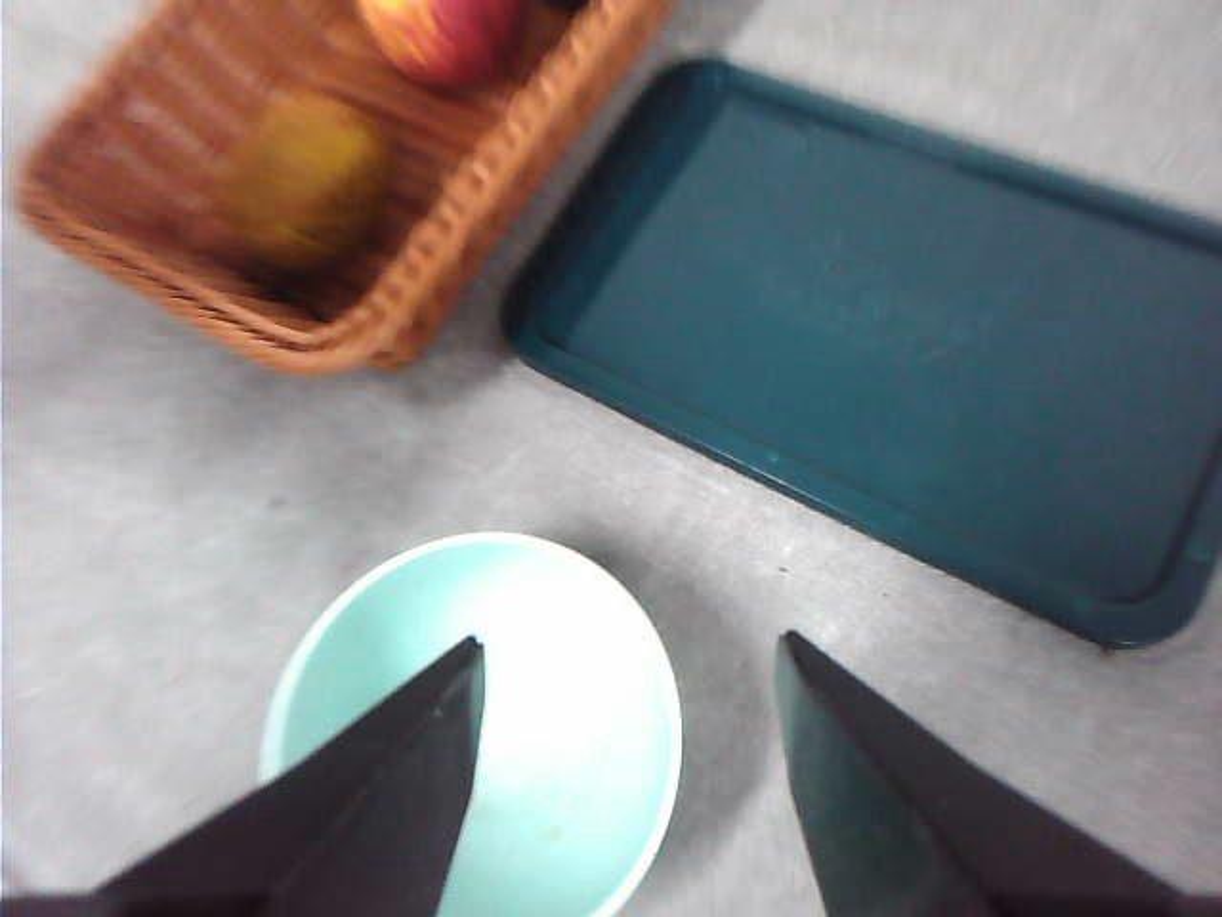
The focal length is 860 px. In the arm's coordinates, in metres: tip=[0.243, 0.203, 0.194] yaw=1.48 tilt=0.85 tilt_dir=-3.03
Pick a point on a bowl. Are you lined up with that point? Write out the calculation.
Bowl: at (568, 736)
Going straight down, the gripper lands at: (745, 784)
Offset right in the image ≈ -0.059 m
Offset up in the image ≈ 0.015 m
Image right, in the arm's axes = (cos(yaw), sin(yaw)) = (cos(1.48), sin(1.48)) = (0.091, 0.996)
Image up, in the arm's axes = (-sin(yaw), cos(yaw)) = (-0.996, 0.091)
Move = offset right * image right + offset up * image up = -0.059 * (0.091, 0.996) + 0.015 * (-0.996, 0.091) = (-0.020, -0.057) m
New position = tip + move = (0.243, 0.203) + (-0.020, -0.057) = (0.223, 0.146) m
Distance to move = sqrt((-0.020)^2 + (-0.057)^2) = 0.060 m
Lined up (within 0.02 m)? 0.060 >= 0.02, so no
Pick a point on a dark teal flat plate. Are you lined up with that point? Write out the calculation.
Dark teal flat plate: at (879, 323)
Going straight down, the gripper lands at: (745, 784)
Offset right in the image ≈ 0.060 m
Offset up in the image ≈ 0.161 m
Image right, in the arm's axes = (cos(yaw), sin(yaw)) = (cos(1.48), sin(1.48)) = (0.091, 0.996)
Image up, in the arm's axes = (-sin(yaw), cos(yaw)) = (-0.996, 0.091)
Move = offset right * image right + offset up * image up = 0.060 * (0.091, 0.996) + 0.161 * (-0.996, 0.091) = (-0.155, 0.074) m
New position = tip + move = (0.243, 0.203) + (-0.155, 0.074) = (0.088, 0.277) m
Distance to move = sqrt((-0.155)^2 + 0.074^2) = 0.172 m
Lined up (within 0.02 m)? 0.172 >= 0.02, so no
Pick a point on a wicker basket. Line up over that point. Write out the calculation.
Wicker basket: at (182, 232)
Going straight down, the gripper lands at: (745, 784)
Offset right in the image ≈ -0.235 m
Offset up in the image ≈ 0.230 m
Image right, in the arm's axes = (cos(yaw), sin(yaw)) = (cos(1.48), sin(1.48)) = (0.091, 0.996)
Image up, in the arm's axes = (-sin(yaw), cos(yaw)) = (-0.996, 0.091)
Move = offset right * image right + offset up * image up = -0.235 * (0.091, 0.996) + 0.230 * (-0.996, 0.091) = (-0.250, -0.213) m
New position = tip + move = (0.243, 0.203) + (-0.250, -0.213) = (-0.007, -0.010) m
Distance to move = sqrt((-0.250)^2 + (-0.213)^2) = 0.328 m
Lined up before moving (within 0.02 m)? 0.328 >= 0.02, so no
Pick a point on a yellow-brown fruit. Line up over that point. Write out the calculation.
Yellow-brown fruit: at (308, 174)
Going straight down, the gripper lands at: (745, 784)
Offset right in the image ≈ -0.151 m
Offset up in the image ≈ 0.215 m
Image right, in the arm's axes = (cos(yaw), sin(yaw)) = (cos(1.48), sin(1.48)) = (0.091, 0.996)
Image up, in the arm's axes = (-sin(yaw), cos(yaw)) = (-0.996, 0.091)
Move = offset right * image right + offset up * image up = -0.151 * (0.091, 0.996) + 0.215 * (-0.996, 0.091) = (-0.228, -0.131) m
New position = tip + move = (0.243, 0.203) + (-0.228, -0.131) = (0.015, 0.072) m
Distance to move = sqrt((-0.228)^2 + (-0.131)^2) = 0.263 m
Lined up before moving (within 0.02 m)? 0.263 >= 0.02, so no
